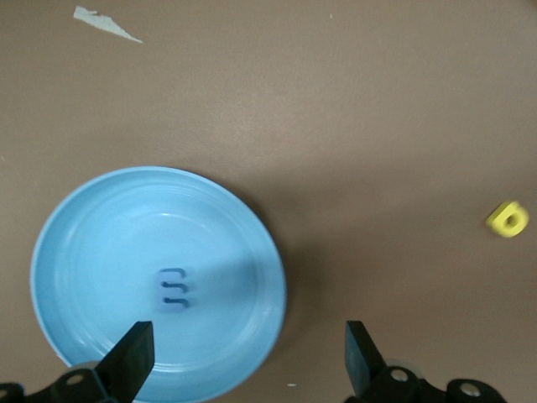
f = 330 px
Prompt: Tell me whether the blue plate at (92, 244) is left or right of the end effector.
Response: left

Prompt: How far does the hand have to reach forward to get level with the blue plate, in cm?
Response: 10.0

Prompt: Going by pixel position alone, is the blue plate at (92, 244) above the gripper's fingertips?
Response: yes

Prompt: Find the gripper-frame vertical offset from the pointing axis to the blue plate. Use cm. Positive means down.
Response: -2.2

